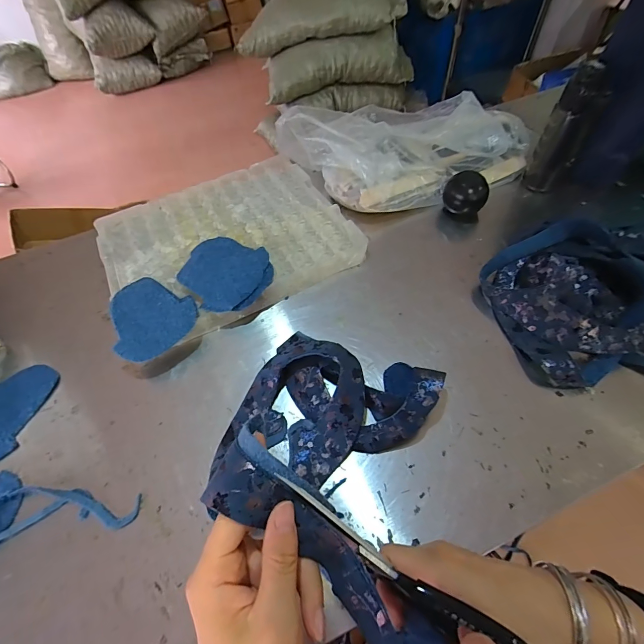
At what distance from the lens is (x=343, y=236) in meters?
0.655

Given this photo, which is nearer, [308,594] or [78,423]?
[308,594]

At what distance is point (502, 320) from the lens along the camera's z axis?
21.61 inches

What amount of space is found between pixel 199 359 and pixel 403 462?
0.339 metres

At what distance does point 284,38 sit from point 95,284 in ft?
7.807

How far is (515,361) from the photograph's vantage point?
516 millimetres

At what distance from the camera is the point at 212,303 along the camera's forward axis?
558mm

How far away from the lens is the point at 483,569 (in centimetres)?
22.6

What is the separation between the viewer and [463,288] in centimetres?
58.5

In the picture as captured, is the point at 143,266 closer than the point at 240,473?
No

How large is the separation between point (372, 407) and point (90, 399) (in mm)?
426

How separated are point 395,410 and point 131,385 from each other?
0.399m

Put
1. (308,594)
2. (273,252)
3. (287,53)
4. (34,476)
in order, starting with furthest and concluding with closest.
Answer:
(287,53)
(273,252)
(34,476)
(308,594)

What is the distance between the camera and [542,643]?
19.9 centimetres

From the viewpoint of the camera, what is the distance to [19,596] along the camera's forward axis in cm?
38.6

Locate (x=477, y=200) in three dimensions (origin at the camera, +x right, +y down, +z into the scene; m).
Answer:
(0.301, -0.235, 0.666)

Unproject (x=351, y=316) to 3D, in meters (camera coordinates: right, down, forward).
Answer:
(0.049, -0.009, 0.584)

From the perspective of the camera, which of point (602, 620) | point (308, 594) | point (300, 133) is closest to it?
point (308, 594)

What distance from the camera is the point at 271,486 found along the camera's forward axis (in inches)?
7.86

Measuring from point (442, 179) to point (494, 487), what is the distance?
0.594 meters

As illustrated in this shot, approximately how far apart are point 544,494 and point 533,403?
11.5 cm

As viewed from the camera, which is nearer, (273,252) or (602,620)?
(602,620)

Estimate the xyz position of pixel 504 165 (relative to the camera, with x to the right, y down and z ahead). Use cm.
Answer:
(39.8, -34.2, 75.0)
